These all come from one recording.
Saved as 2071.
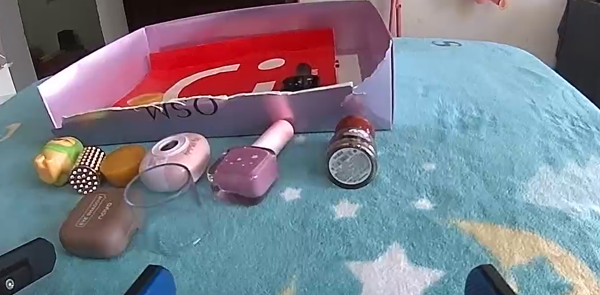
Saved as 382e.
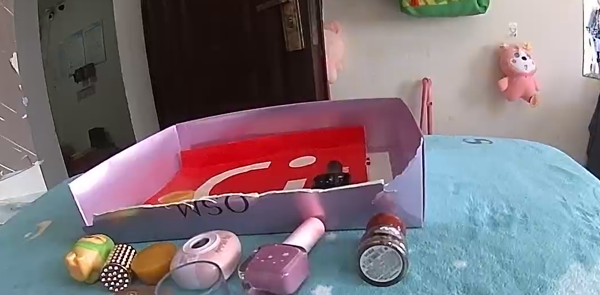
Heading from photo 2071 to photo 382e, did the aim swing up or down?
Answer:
up
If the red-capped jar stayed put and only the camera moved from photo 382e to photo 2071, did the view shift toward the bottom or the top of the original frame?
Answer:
the bottom
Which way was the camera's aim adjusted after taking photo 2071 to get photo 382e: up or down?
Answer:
up
